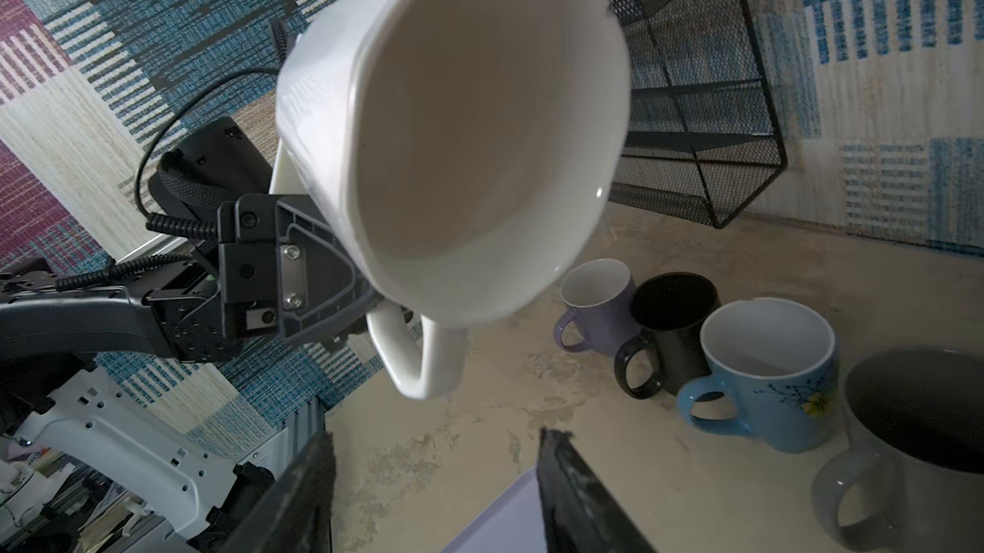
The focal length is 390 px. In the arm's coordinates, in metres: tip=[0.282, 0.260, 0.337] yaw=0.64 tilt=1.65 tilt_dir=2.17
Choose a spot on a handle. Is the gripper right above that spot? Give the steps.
Handle: at (426, 374)
Spot straight below the gripper: below the picture
Offset right in the picture ~ 0.001 m
Offset up in the picture ~ 0.020 m
Picture right, in the arm's axes = (cos(yaw), sin(yaw)) = (cos(0.64), sin(0.64)) = (0.802, 0.597)
Picture up, in the arm's axes = (-sin(yaw), cos(yaw)) = (-0.597, 0.802)
Move = offset right * picture right + offset up * picture up = 0.001 * (0.802, 0.597) + 0.020 * (-0.597, 0.802) = (-0.011, 0.017) m
Goal = tip + move = (0.282, 0.260) + (-0.011, 0.017) = (0.271, 0.277) m
Length of the move = sqrt((-0.011)**2 + 0.017**2) = 0.02025 m
Lined up (within 0.02 m)? 0.02025 >= 0.02, so no
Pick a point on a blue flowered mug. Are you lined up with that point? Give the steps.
Blue flowered mug: at (768, 338)
Spot straight below the gripper: below the picture
Offset right in the picture ~ 0.202 m
Offset up in the picture ~ 0.211 m
Picture right, in the arm's axes = (cos(yaw), sin(yaw)) = (cos(0.64), sin(0.64)) = (0.802, 0.597)
Picture up, in the arm's axes = (-sin(yaw), cos(yaw)) = (-0.597, 0.802)
Move = offset right * picture right + offset up * picture up = 0.202 * (0.802, 0.597) + 0.211 * (-0.597, 0.802) = (0.036, 0.290) m
Goal = tip + move = (0.282, 0.260) + (0.036, 0.290) = (0.318, 0.550) m
Length of the move = sqrt(0.036**2 + 0.290**2) = 0.292 m
Lined up (within 0.02 m)? 0.292 >= 0.02, so no
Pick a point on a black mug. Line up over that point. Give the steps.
Black mug: at (676, 298)
Spot straight below the gripper: below the picture
Offset right in the picture ~ 0.173 m
Offset up in the picture ~ 0.298 m
Picture right, in the arm's axes = (cos(yaw), sin(yaw)) = (cos(0.64), sin(0.64)) = (0.802, 0.597)
Picture up, in the arm's axes = (-sin(yaw), cos(yaw)) = (-0.597, 0.802)
Move = offset right * picture right + offset up * picture up = 0.173 * (0.802, 0.597) + 0.298 * (-0.597, 0.802) = (-0.039, 0.342) m
Goal = tip + move = (0.282, 0.260) + (-0.039, 0.342) = (0.243, 0.602) m
Length of the move = sqrt((-0.039)**2 + 0.342**2) = 0.344 m
Lined up before the move (within 0.02 m)? 0.344 >= 0.02, so no
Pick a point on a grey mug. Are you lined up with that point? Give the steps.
Grey mug: at (889, 388)
Spot straight below the gripper: below the picture
Offset right in the picture ~ 0.216 m
Offset up in the picture ~ 0.126 m
Picture right, in the arm's axes = (cos(yaw), sin(yaw)) = (cos(0.64), sin(0.64)) = (0.802, 0.597)
Picture up, in the arm's axes = (-sin(yaw), cos(yaw)) = (-0.597, 0.802)
Move = offset right * picture right + offset up * picture up = 0.216 * (0.802, 0.597) + 0.126 * (-0.597, 0.802) = (0.098, 0.230) m
Goal = tip + move = (0.282, 0.260) + (0.098, 0.230) = (0.380, 0.490) m
Length of the move = sqrt(0.098**2 + 0.230**2) = 0.250 m
Lined up (within 0.02 m)? 0.250 >= 0.02, so no
